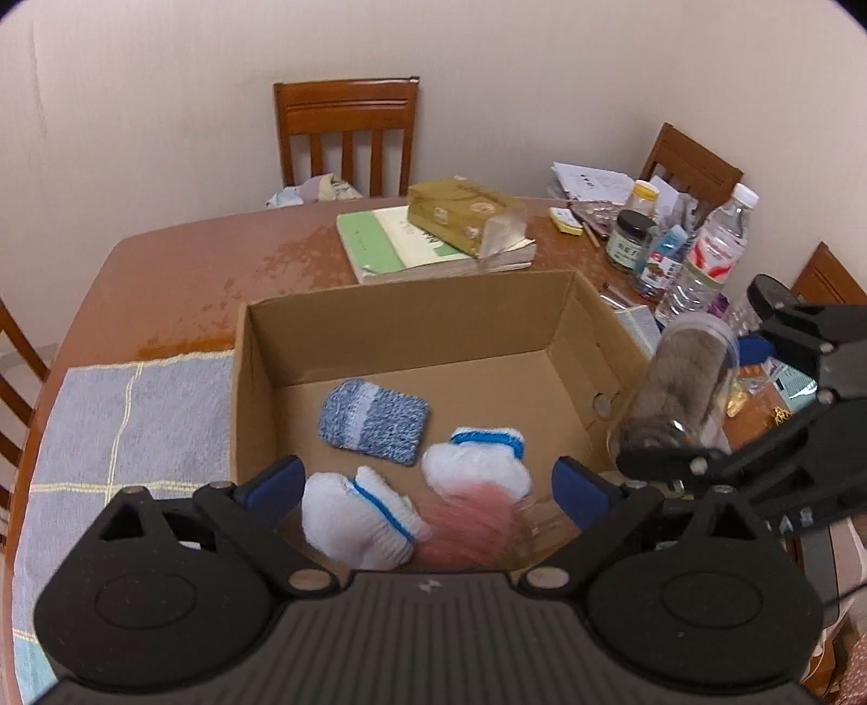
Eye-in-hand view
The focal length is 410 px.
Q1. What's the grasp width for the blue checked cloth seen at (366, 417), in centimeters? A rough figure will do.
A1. about 5 centimeters

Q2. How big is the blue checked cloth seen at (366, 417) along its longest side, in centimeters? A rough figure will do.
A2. about 8 centimeters

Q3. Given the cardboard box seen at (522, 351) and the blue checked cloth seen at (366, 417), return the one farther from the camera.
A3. the cardboard box

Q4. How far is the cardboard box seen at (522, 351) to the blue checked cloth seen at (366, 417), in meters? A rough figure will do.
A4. about 0.19 meters

